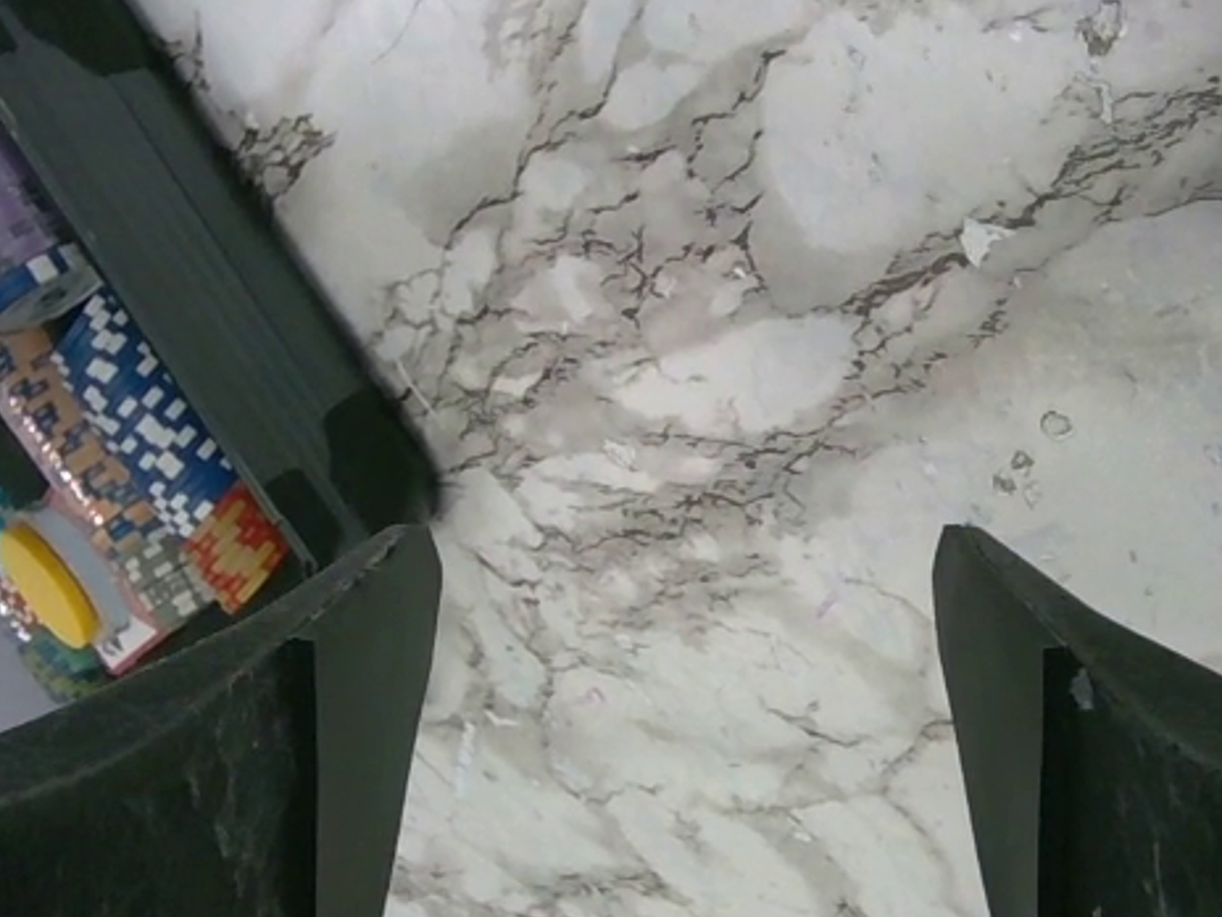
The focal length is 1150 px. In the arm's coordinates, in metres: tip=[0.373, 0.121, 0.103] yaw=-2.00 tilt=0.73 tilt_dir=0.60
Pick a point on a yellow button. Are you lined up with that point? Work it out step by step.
Yellow button: at (46, 581)
Where the gripper would land if it went straight down: (995, 311)
Offset right in the picture ≈ -0.303 m
Offset up in the picture ≈ -0.159 m
Picture right, in the arm's axes = (cos(yaw), sin(yaw)) = (cos(-2.00), sin(-2.00)) = (-0.416, -0.909)
Picture up, in the arm's axes = (-sin(yaw), cos(yaw)) = (0.909, -0.416)
Move = offset right × picture right + offset up × picture up = -0.303 × (-0.416, -0.909) + (-0.159) × (0.909, -0.416) = (-0.018, 0.342) m
New position = tip + move = (0.373, 0.121) + (-0.018, 0.342) = (0.355, 0.463) m
Length of the move = √((-0.018)² + 0.342²) = 0.342 m
Lined up (within 0.02 m)? 0.342 ≥ 0.02, so no
